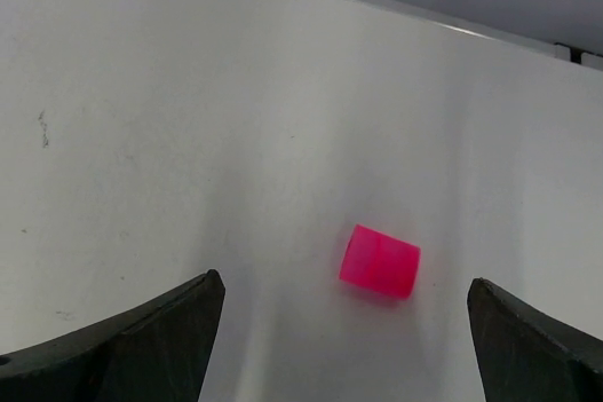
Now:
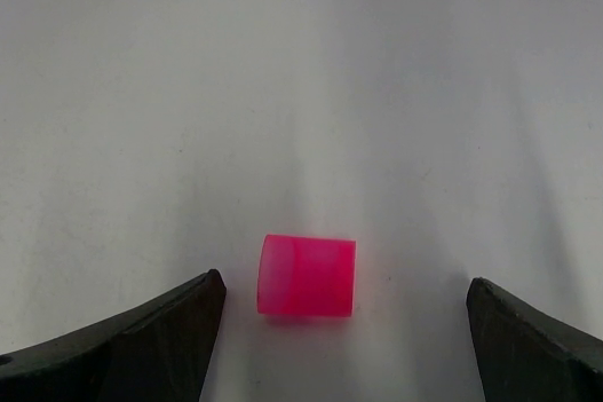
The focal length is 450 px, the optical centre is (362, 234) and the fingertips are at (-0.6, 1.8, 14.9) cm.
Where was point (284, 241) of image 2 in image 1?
[369, 232]
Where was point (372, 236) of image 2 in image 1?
[434, 247]
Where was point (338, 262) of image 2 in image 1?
[406, 259]
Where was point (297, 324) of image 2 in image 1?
[362, 297]
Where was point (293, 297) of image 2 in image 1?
[369, 274]
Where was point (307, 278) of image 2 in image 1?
[382, 264]
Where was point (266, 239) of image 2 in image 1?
[356, 227]
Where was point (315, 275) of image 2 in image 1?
[388, 264]
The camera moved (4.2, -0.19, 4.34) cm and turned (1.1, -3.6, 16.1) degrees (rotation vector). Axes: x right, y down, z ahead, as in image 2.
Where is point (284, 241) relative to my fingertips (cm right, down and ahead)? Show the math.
Same point in image 1: (369, 232)
Lens distortion: small
With the camera's turn undone = (369, 232) rotated by (-1.1, 3.6, -16.1) degrees = (397, 235)
Parallax in x = 397 - 284 = 113 px
Pixels from centre = 397 - 362 = 35 px
Depth = (focal length · move right - pixels from centre · move ahead) / parallax = (450 · 4.2 - 35 · 4.34) / 113 = (1890 - 151.9) / 113 = 1738.1 / 113 = 15.4 cm
Right of the camera = (x - centre x) · depth / focal length = (284 - 362) · 15.4 / 450 = -2.7 cm
Down from the camera = (y - centre y) · depth / focal length = (241 - 234) · 15.4 / 450 = 0.2 cm
Offset = (right, down, depth) - fingertips = (-2.7, 0.2, 15.4) - (-0.6, 1.8, 14.9) = (-2.1, -1.6, 0.5) cm
Would the fingertips close on that exact spot? maybe
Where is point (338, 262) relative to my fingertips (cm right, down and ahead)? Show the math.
Same point in image 1: (406, 259)
Lens distortion: small
With the camera's turn undone = (406, 259) rotated by (-1.1, 3.6, -16.1) degrees = (441, 251)
Parallax in x = 441 - 338 = 103 px
Pixels from centre = 441 - 362 = 79 px
Depth = (focal length · move right - pixels from centre · move ahead) / parallax = (450 · 4.2 - 79 · 4.34) / 103 = (1890 - 342.86) / 103 = 1547.14 / 103 = 15.0 cm
Right of the camera = (x - centre x) · depth / focal length = (338 - 362) · 15.0 / 450 = -0.8 cm
Down from the camera = (y - centre y) · depth / focal length = (262 - 234) · 15.0 / 450 = 0.9 cm
Offset = (right, down, depth) - fingertips = (-0.8, 0.9, 15.0) - (-0.6, 1.8, 14.9) = (-0.2, -0.9, 0.1) cm
Would the fingertips close on that exact spot? maybe
